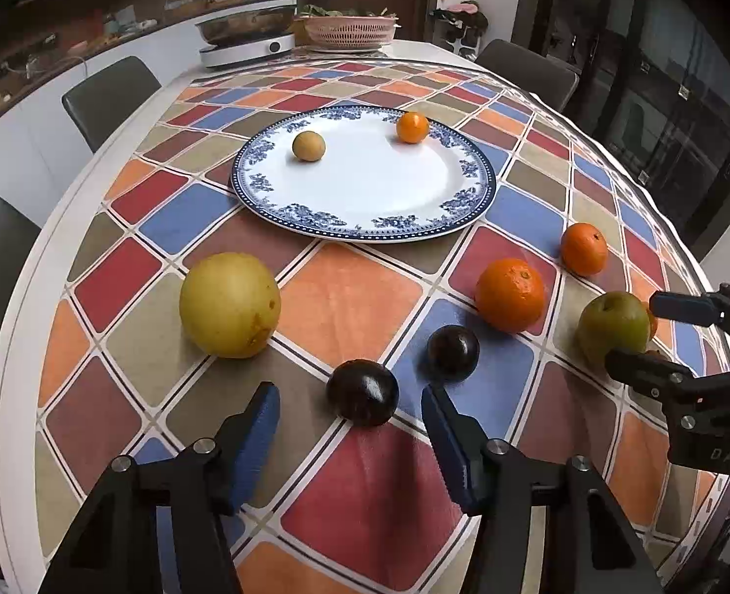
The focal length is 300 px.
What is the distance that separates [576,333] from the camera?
159 mm

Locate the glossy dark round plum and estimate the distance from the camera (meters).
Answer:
(362, 392), 0.113 meters

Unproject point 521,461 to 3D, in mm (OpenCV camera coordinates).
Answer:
(44, 44, 66)

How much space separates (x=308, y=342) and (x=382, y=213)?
10.1 cm

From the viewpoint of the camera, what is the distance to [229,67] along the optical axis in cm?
51.6

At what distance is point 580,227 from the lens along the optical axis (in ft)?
0.572

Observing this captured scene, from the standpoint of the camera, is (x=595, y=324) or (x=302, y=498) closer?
(x=302, y=498)

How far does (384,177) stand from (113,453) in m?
0.260

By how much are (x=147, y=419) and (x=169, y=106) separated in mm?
534

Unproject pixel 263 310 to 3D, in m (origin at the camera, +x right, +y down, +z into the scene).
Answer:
(-0.042, 0.005, 0.120)

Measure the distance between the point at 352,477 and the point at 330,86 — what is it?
0.479 m

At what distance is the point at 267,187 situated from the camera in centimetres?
20.2

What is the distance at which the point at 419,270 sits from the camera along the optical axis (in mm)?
177

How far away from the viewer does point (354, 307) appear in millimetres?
161

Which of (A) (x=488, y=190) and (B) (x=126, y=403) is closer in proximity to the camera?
(B) (x=126, y=403)

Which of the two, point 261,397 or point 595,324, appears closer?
point 261,397

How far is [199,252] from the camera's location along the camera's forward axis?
0.178 m

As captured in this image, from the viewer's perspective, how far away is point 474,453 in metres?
0.073
